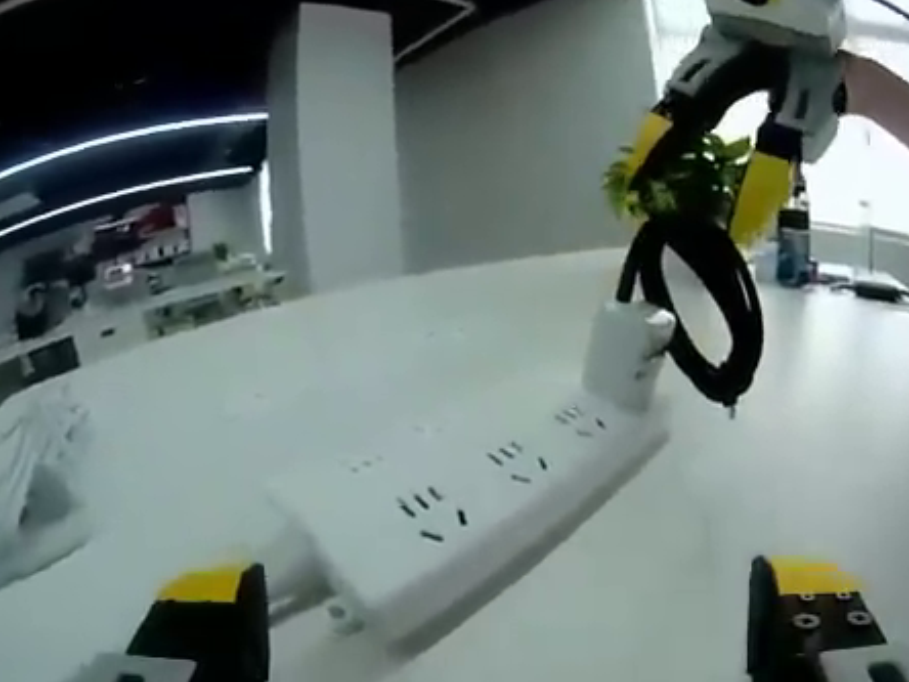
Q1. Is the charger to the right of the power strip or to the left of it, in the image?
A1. Right.

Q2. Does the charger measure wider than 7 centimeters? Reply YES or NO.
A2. NO.

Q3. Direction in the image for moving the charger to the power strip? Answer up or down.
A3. Down.

